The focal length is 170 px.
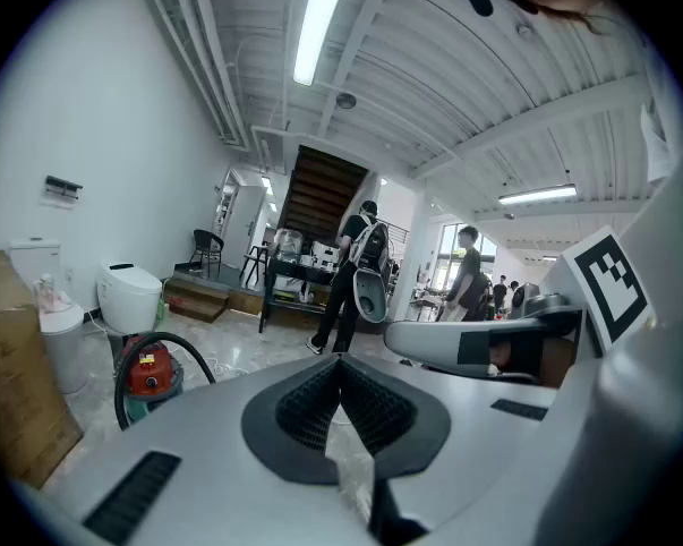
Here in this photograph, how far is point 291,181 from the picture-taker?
10.175 feet

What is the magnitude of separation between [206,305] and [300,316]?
125.3cm

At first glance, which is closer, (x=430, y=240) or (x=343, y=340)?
(x=343, y=340)

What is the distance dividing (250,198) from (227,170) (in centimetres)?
90.9

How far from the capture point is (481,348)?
0.075 meters

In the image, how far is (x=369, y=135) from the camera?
80.53 inches

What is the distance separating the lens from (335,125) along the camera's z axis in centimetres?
197.2

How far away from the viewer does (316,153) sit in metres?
2.536

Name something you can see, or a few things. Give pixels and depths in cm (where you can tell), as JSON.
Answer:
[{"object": "vacuum cleaner", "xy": [148, 368]}, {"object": "person", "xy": [344, 296], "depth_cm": 169.8}]

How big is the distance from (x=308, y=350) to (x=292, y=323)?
69.6 centimetres

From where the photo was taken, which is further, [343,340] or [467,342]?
[343,340]

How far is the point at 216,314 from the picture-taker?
171.9 cm

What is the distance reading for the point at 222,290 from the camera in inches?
82.19

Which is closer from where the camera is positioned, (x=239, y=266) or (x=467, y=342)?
(x=467, y=342)

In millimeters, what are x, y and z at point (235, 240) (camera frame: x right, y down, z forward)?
(-2466, -749, 3561)

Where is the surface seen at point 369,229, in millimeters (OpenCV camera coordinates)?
(263, -404, 1551)

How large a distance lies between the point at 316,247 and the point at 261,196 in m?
1.892

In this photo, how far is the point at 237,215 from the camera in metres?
3.573
